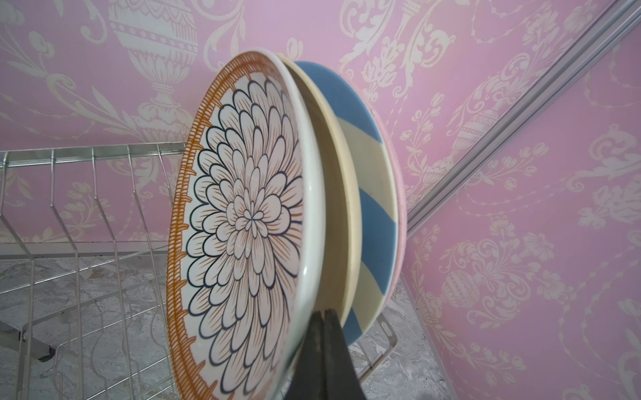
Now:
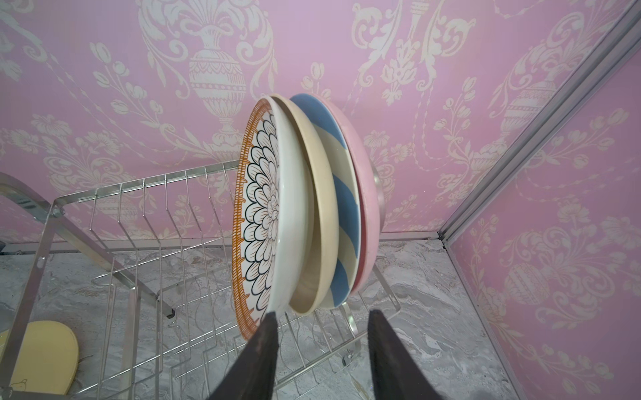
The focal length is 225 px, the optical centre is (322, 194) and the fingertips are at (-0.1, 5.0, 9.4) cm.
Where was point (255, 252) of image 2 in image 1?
[205, 272]
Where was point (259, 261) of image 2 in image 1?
[210, 286]
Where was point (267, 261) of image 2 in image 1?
[225, 286]
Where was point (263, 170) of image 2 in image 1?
[223, 160]
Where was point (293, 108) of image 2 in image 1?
[306, 77]
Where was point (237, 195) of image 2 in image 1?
[179, 192]
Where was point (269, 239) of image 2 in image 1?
[228, 256]
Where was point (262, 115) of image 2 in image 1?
[235, 82]
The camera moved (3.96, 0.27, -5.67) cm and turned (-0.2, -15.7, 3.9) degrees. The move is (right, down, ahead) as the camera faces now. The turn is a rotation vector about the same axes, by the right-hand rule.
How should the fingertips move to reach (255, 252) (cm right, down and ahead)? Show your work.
Match in image 1: (205, 272)
Lens distortion: small
Corrected for the turn = (205, 272) rotated by (0.2, 15.7, -3.9) degrees = (280, 269)
Shift in x = 280 - 255 = 25 px
Pixels from centre = 280 - 322 = -42 px
Depth = (focal length * move right - pixels from centre * move ahead) / shift = (225 * 3.96 - (-42) * (-5.67)) / 25 = (891 - 238.14) / 25 = 652.86 / 25 = 26.1 cm
Right of the camera ~ -7.7 cm
Down from the camera ~ 6.2 cm
Offset = (right, down, depth) - fingertips = (-7.7, 6.2, 26.1) - (-0.1, 5.0, 9.4) = (-7.6, 1.2, 16.7) cm
Between the fingers? no
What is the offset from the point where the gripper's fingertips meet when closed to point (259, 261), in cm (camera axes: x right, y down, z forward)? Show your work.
Match in image 1: (210, 286)
Lens distortion: small
Corrected for the turn = (210, 286) rotated by (0.2, 15.7, -3.9) degrees = (285, 282)
Shift in x = 285 - 259 = 26 px
Pixels from centre = 285 - 322 = -37 px
Depth = (focal length * move right - pixels from centre * move ahead) / shift = (225 * 3.96 - (-37) * (-5.67)) / 26 = (891 - 209.79) / 26 = 681.21 / 26 = 26.2 cm
Right of the camera ~ -7.3 cm
Down from the camera ~ 7.3 cm
Offset = (right, down, depth) - fingertips = (-7.3, 7.3, 26.2) - (-0.1, 5.0, 9.4) = (-7.2, 2.3, 16.8) cm
Between the fingers? no
